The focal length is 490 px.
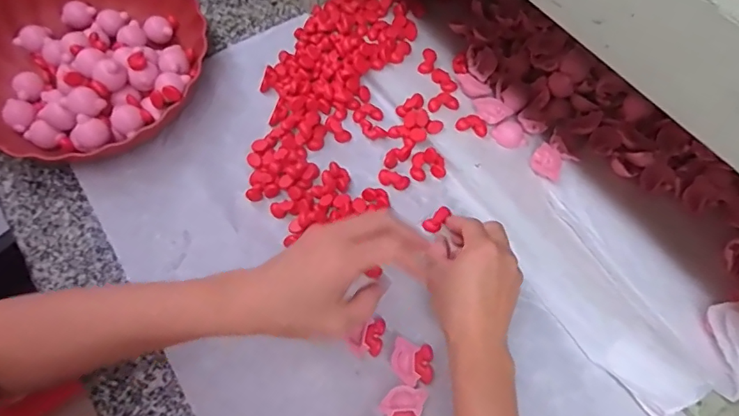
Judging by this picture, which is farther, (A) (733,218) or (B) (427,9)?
(B) (427,9)

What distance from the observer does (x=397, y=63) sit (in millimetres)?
533

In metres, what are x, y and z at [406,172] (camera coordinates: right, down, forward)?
(0.037, -0.036, 0.497)

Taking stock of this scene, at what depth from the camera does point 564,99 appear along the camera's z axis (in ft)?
1.656

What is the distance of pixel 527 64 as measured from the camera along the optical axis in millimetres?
514

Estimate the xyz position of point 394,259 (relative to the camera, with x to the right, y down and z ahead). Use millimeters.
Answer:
(18, 37, 351)

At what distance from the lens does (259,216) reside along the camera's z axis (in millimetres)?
476

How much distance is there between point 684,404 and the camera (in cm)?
39.3

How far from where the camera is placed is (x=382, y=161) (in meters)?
0.498

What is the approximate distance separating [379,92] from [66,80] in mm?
306

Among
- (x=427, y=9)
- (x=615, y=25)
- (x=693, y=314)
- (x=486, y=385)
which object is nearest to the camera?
(x=615, y=25)

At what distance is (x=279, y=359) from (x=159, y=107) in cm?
26.7

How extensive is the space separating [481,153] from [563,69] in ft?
0.376

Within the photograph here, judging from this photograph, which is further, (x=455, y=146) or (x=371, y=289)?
(x=455, y=146)

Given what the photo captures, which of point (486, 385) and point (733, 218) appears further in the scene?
point (733, 218)

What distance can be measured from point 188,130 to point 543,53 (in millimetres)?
372

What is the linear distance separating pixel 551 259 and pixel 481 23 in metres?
0.264

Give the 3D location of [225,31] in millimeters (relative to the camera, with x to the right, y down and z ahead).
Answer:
(-167, -205, 568)

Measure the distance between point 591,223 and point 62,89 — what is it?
515mm

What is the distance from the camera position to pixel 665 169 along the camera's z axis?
0.466 meters

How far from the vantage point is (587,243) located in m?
0.452

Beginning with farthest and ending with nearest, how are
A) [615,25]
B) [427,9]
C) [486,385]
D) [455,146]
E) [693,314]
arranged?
[427,9] → [455,146] → [693,314] → [486,385] → [615,25]

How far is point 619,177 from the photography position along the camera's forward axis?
47.8 centimetres
